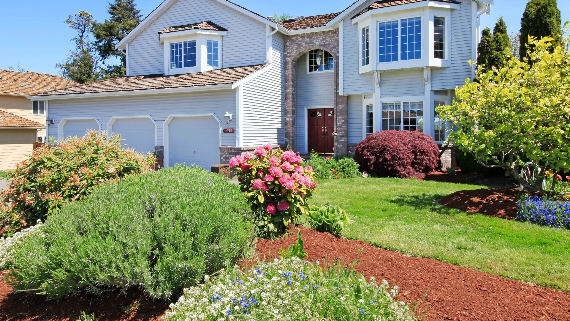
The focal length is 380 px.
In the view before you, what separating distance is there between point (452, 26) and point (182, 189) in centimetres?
1409

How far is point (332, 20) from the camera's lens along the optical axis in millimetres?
16469

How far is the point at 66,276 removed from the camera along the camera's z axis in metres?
3.26

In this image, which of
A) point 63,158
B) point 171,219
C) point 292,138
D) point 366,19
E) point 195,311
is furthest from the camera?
point 292,138

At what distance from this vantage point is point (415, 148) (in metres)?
13.3

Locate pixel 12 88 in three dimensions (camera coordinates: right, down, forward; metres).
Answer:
(-18.94, -5.00, 26.64)

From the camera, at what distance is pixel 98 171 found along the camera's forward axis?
566cm

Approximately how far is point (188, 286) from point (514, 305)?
3.02 metres

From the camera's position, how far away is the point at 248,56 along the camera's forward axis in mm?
17406

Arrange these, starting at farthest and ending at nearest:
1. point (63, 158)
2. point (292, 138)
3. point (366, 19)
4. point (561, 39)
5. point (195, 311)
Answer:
point (292, 138) > point (366, 19) > point (561, 39) > point (63, 158) > point (195, 311)

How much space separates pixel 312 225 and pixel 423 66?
1113cm

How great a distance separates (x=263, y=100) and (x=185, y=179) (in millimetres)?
12183

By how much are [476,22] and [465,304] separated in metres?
14.0

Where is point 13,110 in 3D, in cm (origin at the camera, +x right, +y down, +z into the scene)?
(-1909, -352, 2700)

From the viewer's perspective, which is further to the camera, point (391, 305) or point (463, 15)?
point (463, 15)

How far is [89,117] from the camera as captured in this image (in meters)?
18.2

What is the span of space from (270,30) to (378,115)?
6.02 meters

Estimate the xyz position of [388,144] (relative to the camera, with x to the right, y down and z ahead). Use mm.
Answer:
(3547, -543, 13125)

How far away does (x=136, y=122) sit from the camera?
17438 millimetres

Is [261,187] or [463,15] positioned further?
[463,15]

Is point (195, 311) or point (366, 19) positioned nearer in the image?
point (195, 311)

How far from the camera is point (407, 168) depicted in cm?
1295

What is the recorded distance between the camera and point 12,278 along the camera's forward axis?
379 cm
